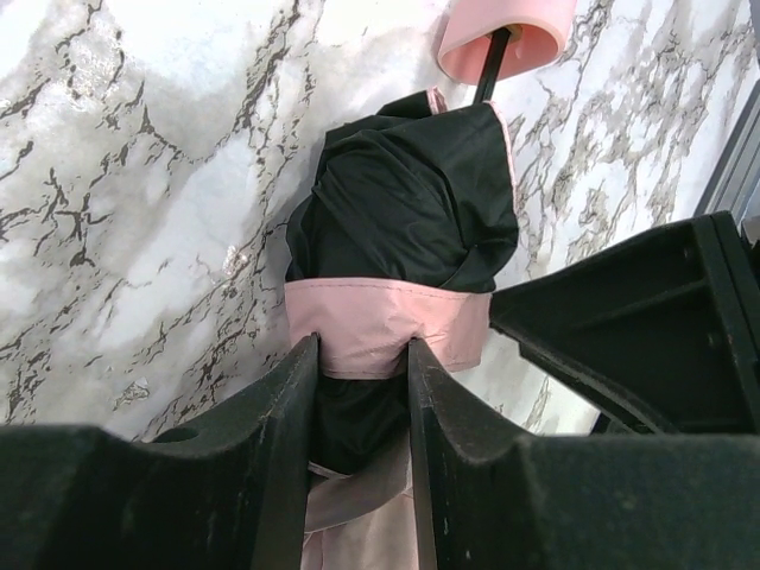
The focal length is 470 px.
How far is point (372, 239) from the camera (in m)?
0.14
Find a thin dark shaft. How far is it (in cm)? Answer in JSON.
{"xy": [500, 38], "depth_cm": 16.9}
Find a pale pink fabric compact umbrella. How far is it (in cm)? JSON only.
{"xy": [401, 234], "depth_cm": 13.8}
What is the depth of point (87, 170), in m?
0.12
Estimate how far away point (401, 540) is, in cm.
14.3
